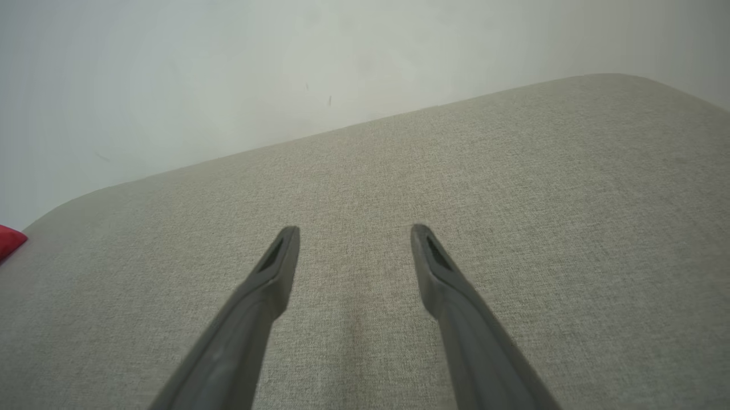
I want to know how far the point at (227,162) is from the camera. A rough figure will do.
37 cm
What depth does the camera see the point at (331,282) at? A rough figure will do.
18 cm
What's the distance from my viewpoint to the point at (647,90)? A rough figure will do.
28 cm
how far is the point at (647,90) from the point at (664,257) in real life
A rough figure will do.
24 cm
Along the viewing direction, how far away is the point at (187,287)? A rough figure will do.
21 cm
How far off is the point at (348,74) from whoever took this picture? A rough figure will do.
49 cm
